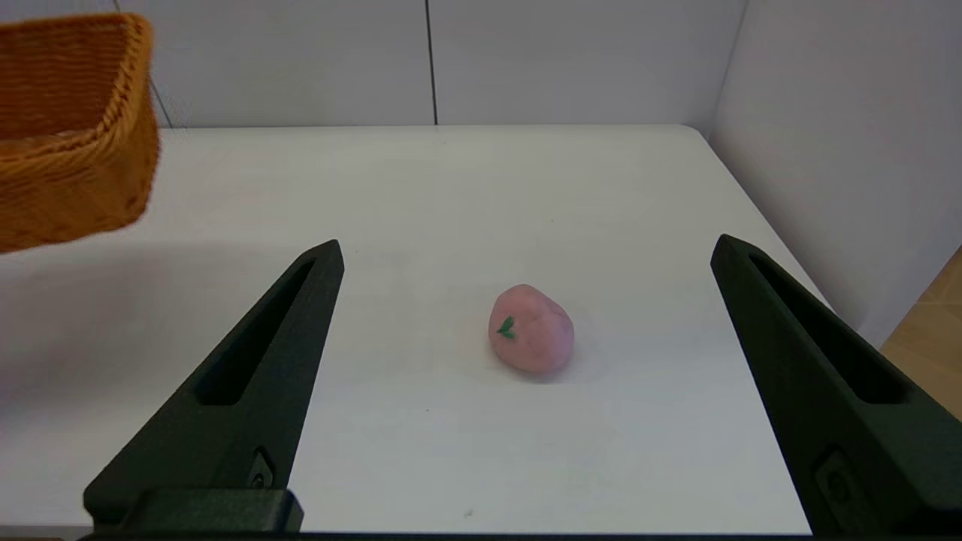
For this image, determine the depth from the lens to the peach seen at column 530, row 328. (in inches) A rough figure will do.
13

